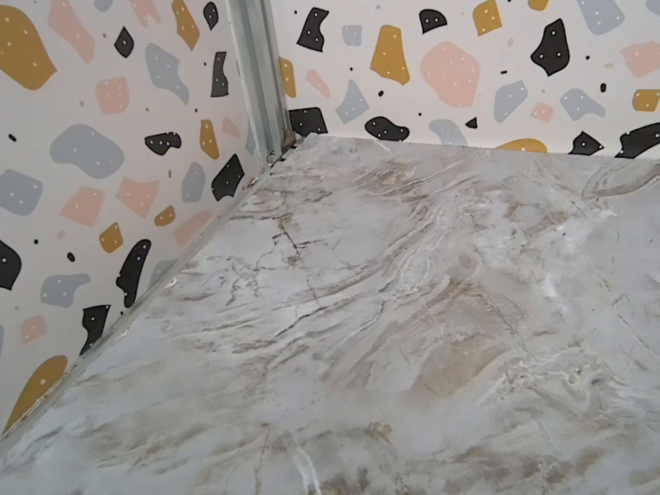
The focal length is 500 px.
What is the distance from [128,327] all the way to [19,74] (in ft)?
0.55

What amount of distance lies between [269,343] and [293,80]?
33.3 centimetres

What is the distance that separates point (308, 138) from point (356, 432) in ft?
1.15

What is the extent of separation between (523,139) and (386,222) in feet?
0.63

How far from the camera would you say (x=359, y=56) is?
0.51 metres

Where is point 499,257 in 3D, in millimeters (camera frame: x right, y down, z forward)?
(120, 7, 348)

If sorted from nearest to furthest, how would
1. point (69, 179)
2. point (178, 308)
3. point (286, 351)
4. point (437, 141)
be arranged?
point (286, 351)
point (178, 308)
point (69, 179)
point (437, 141)

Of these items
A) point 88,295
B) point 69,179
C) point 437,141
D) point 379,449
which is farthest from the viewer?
point 437,141

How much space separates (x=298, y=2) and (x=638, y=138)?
13.71 inches

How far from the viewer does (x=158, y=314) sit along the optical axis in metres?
0.35

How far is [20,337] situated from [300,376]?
0.669 feet

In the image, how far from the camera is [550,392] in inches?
10.09

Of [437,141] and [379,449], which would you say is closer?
[379,449]

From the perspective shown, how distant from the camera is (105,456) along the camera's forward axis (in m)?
0.26

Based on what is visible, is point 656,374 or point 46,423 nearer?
point 656,374

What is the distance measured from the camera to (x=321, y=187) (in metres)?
0.46

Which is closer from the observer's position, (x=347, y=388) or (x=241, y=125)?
(x=347, y=388)

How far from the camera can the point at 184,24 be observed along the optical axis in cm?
45.4

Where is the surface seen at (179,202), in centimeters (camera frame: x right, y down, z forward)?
(-14.0, -3.9, 47.7)

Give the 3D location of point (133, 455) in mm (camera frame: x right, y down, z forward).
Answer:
(-101, 101, 261)

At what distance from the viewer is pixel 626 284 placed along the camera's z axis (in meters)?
0.31

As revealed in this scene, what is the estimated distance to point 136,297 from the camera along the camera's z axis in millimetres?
442

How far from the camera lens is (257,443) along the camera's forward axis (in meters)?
0.26
